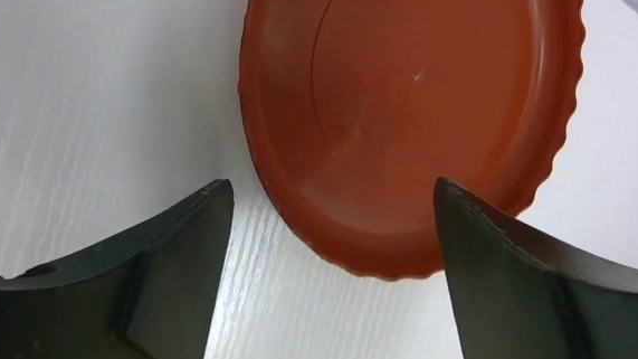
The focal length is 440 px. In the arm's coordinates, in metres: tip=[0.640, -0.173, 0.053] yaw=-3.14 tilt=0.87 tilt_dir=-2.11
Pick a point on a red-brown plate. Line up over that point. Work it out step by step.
Red-brown plate: at (410, 44)
Spot straight below the gripper: (305, 178)
Offset right in the picture ≈ 0.049 m
Offset up in the picture ≈ 0.051 m
Picture right, in the arm's axes = (cos(yaw), sin(yaw)) = (cos(-3.14), sin(-3.14)) = (-1.000, -0.002)
Picture up, in the arm's axes = (-sin(yaw), cos(yaw)) = (0.002, -1.000)
Move = offset right × picture right + offset up × picture up = 0.049 × (-1.000, -0.002) + 0.051 × (0.002, -1.000) = (-0.049, -0.051) m
Target = tip + move = (0.640, -0.173) + (-0.049, -0.051) = (0.591, -0.224) m
Distance to move = √((-0.049)² + (-0.051)²) = 0.071 m
Lined up before moving (within 0.02 m)? 0.071 ≥ 0.02, so no
